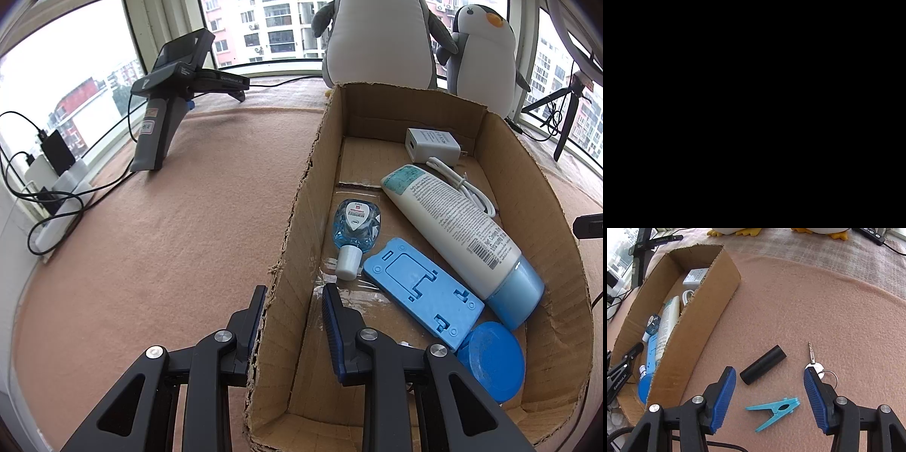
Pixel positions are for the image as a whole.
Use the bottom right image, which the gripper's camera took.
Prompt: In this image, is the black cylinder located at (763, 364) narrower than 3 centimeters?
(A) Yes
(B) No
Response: A

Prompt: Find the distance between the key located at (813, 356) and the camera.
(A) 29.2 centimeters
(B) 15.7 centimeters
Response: B

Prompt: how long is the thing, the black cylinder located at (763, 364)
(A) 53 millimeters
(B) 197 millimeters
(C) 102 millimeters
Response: A

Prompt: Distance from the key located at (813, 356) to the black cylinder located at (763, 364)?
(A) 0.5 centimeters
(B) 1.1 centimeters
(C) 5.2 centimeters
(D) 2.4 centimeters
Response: C

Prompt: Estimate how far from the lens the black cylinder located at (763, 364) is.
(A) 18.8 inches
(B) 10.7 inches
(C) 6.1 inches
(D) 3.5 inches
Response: C

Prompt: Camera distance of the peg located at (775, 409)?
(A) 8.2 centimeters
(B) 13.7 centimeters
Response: B

